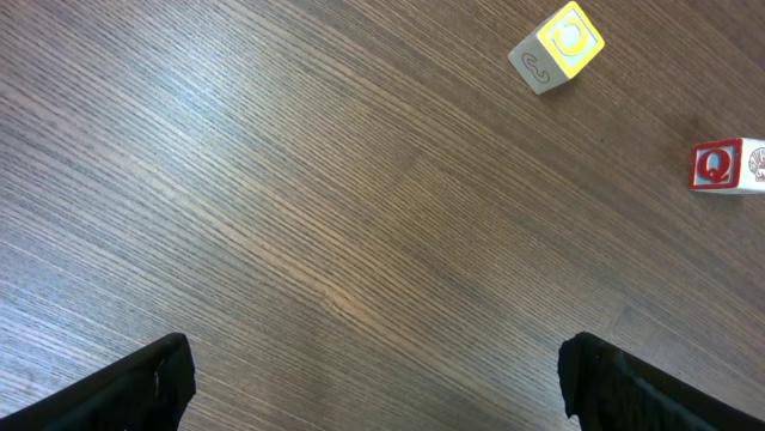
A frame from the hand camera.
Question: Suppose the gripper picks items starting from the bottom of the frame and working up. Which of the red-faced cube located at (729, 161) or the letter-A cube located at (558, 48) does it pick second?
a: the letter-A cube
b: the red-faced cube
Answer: a

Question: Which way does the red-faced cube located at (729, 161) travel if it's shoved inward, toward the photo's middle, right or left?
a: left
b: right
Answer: a

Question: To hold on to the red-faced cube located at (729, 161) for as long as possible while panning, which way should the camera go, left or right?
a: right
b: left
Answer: a

